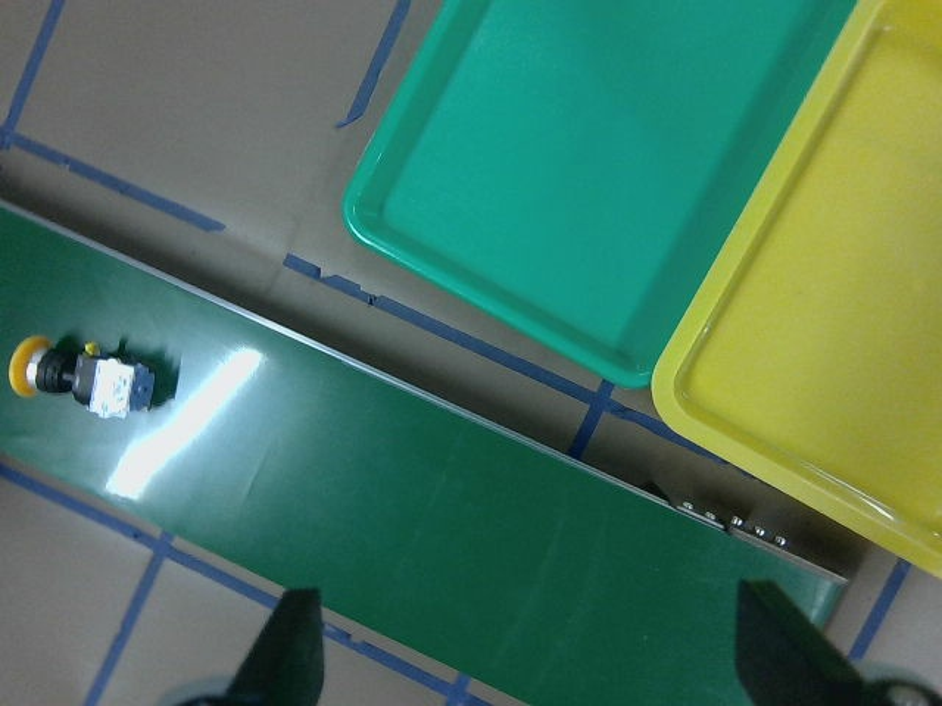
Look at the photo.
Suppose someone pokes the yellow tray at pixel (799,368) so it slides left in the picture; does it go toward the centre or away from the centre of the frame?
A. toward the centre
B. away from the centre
A.
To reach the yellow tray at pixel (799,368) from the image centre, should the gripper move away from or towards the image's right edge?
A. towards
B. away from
A.
